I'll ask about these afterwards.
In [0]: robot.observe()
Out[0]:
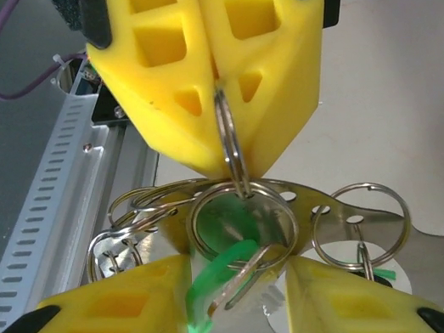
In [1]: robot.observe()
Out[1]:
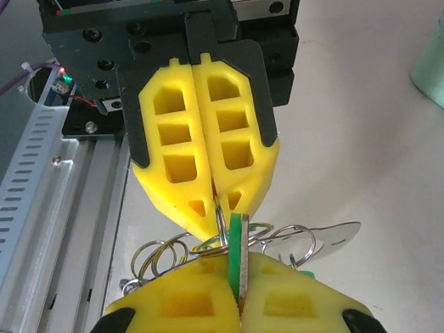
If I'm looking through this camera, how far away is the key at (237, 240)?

8.3 cm or so.

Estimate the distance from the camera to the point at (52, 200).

Its depth is about 34.1 cm.

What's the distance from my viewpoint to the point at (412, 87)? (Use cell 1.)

Approximately 40.7 cm.

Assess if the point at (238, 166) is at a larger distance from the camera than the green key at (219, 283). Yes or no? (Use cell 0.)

no

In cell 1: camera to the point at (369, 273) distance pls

28.9 cm from the camera.

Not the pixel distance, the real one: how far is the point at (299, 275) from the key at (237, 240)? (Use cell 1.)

That's roughly 1.7 cm.

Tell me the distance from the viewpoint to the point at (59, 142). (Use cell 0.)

The point at (59, 142) sits about 36.7 cm away.

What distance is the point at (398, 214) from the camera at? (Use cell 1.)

It's about 31.7 cm away.

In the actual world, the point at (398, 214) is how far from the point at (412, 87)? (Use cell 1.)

Looks like 18.4 cm.

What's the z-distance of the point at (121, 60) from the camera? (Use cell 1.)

Roughly 13.6 cm from the viewpoint.

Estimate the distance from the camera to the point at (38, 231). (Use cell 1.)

Maybe 32.4 cm.

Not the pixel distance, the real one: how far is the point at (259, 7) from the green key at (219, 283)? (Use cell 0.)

Close to 6.9 cm.

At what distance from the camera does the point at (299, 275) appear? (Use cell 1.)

Estimated at 7.8 cm.

